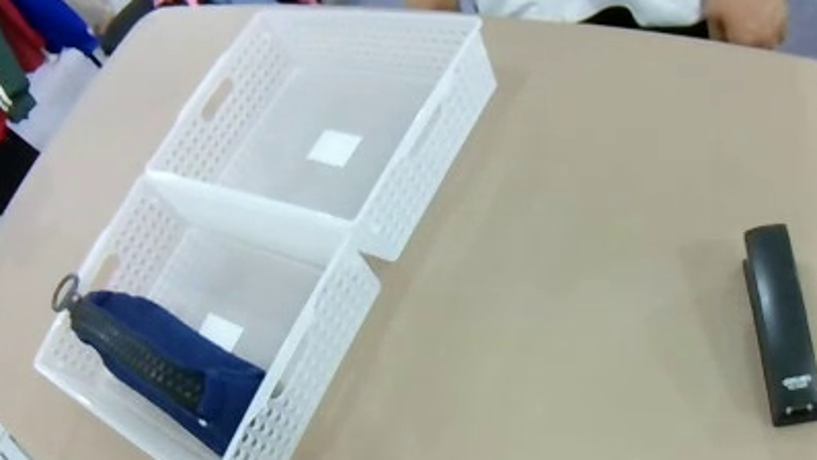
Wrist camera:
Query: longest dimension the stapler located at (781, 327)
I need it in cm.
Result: ~12.1cm
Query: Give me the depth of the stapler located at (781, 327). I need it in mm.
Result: ~421mm
